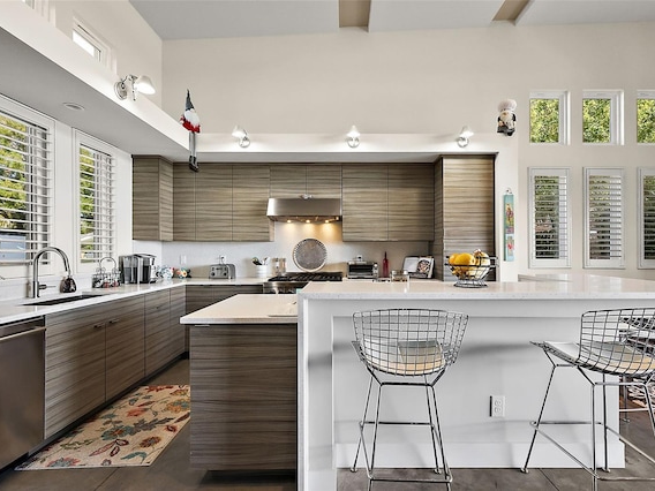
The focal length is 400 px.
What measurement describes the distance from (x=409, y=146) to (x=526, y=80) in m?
2.14

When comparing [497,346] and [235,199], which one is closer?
[497,346]

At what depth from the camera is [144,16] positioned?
4804mm

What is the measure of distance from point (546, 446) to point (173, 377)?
3238 mm

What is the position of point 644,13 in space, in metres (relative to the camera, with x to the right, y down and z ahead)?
(3.98, -2.92, 4.89)

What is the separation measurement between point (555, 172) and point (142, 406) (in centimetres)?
532

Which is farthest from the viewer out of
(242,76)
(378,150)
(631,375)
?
(242,76)

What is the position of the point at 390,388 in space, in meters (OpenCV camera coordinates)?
(0.36, 0.82, 2.27)

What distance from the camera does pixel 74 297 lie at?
3.34 metres

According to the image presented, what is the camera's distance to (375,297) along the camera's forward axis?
193cm

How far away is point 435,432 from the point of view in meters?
2.23

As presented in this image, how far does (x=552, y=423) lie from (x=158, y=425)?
256 cm

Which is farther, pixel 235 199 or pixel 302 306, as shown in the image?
pixel 235 199

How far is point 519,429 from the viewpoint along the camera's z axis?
2266mm

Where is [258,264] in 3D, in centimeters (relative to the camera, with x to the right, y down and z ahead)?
(-87, 24, 516)

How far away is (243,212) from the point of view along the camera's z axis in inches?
195

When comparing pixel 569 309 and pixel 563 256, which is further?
pixel 563 256

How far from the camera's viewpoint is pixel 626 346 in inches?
76.2

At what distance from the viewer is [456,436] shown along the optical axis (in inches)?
89.8

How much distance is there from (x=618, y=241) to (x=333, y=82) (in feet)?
13.9

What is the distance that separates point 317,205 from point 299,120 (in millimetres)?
1242

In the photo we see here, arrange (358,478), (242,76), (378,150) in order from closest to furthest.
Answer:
(358,478) < (378,150) < (242,76)

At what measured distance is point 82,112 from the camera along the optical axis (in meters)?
3.20
